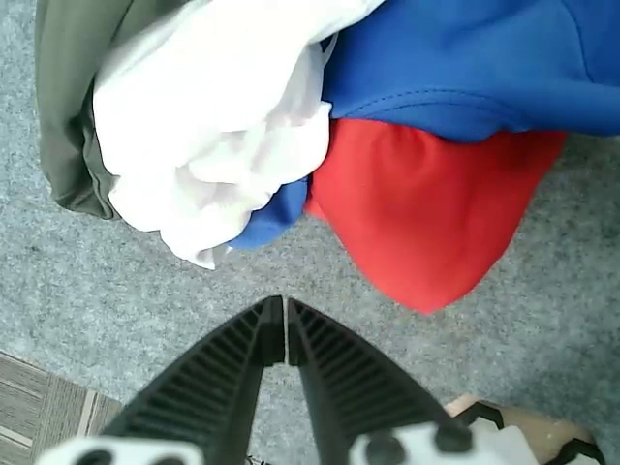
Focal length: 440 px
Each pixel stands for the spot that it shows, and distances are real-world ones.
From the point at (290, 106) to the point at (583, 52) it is 12 cm.
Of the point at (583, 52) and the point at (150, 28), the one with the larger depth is the point at (583, 52).
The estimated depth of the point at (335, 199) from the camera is 19 cm.
